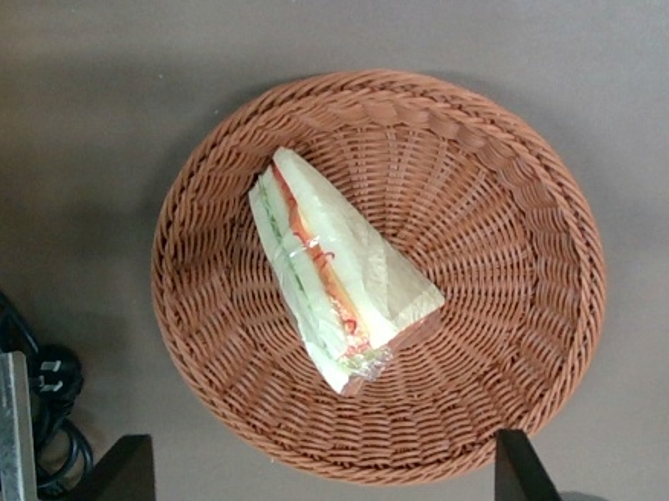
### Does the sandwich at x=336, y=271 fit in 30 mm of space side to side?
no

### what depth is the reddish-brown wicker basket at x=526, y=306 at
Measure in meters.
It's roughly 0.421 m from the lens.

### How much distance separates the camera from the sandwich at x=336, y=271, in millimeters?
Estimated at 326 mm.

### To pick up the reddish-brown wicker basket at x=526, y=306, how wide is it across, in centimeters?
Somewhere near 28.9 cm.

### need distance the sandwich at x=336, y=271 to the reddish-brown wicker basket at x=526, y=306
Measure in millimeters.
They're about 159 mm apart.

